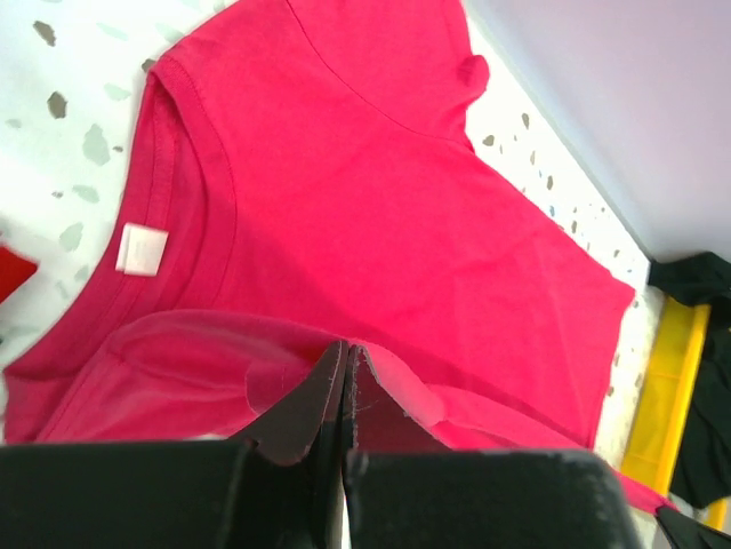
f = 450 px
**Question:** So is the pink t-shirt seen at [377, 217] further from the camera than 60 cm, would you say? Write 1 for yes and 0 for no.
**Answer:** 0

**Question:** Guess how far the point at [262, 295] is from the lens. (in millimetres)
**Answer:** Roughly 310 mm from the viewpoint.

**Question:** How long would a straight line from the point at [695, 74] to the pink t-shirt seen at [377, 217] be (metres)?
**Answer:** Close to 0.340 m.

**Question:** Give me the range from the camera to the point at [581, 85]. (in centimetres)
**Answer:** Around 47.9 cm.

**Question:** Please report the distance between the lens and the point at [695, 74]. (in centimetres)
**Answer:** Depth: 41.9 cm.

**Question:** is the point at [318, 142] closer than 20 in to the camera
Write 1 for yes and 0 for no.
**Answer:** 1

